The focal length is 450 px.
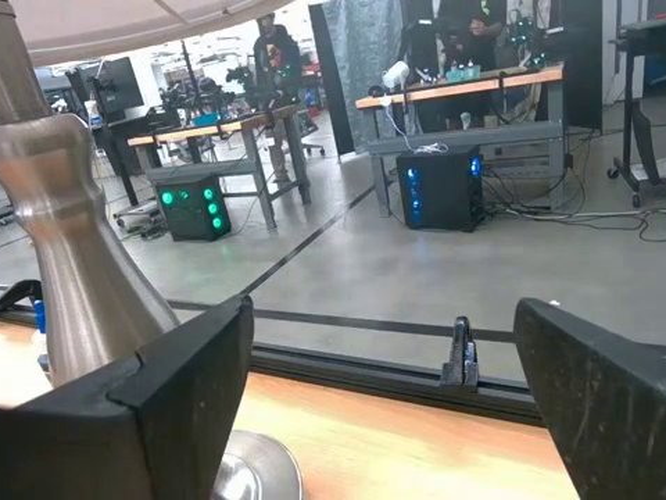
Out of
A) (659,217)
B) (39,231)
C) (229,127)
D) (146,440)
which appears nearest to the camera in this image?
(146,440)

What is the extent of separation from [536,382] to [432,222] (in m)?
2.404

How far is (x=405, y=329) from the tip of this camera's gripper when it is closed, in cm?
151.7

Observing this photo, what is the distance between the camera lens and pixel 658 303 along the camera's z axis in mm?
1453

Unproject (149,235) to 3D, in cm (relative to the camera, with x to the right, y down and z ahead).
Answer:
(-133.9, -10.6, 331.5)

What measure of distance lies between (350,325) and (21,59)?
1559 millimetres

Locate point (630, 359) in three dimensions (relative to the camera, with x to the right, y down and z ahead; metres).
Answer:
(0.049, 0.018, 0.072)

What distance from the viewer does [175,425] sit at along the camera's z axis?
70 millimetres

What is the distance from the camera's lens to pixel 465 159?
220.2 cm

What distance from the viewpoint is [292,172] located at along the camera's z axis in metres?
3.797

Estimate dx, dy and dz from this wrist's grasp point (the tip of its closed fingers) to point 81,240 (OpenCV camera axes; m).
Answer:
(-0.114, -0.023, 0.073)

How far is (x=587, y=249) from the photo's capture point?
6.201 ft

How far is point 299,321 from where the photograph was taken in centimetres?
177.9

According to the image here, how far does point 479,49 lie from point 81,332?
261.3cm

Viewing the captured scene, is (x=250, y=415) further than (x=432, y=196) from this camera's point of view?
No

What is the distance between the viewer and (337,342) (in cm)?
158.7

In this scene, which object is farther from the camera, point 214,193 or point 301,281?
point 214,193

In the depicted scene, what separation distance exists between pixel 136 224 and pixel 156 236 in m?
0.196

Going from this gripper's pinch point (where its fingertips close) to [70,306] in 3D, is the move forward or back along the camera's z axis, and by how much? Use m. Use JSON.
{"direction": "forward", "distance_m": 0.072}

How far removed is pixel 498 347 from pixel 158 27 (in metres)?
1.359

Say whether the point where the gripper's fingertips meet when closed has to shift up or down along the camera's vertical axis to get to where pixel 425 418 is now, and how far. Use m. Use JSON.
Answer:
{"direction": "down", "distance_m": 0.108}

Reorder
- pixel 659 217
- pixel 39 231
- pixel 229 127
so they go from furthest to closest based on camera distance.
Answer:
1. pixel 229 127
2. pixel 659 217
3. pixel 39 231

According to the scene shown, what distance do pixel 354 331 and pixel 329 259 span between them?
712 millimetres

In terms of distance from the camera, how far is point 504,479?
0.273 metres

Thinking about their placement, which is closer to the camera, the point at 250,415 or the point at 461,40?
the point at 250,415

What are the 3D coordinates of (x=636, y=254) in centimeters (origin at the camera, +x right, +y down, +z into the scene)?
(123.2, 2.0, 177.6)

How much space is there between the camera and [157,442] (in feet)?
0.215
